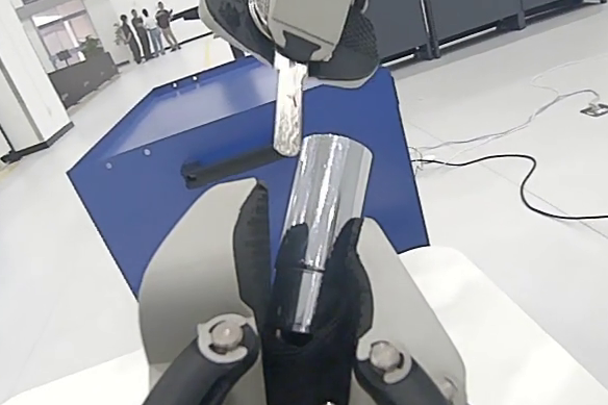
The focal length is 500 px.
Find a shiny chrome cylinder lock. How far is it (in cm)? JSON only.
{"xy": [317, 196], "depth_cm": 12.5}
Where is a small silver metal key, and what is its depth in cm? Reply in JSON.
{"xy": [286, 115], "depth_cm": 14.5}
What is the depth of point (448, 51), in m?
4.21
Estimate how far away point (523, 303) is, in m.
1.39
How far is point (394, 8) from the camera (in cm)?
392.3
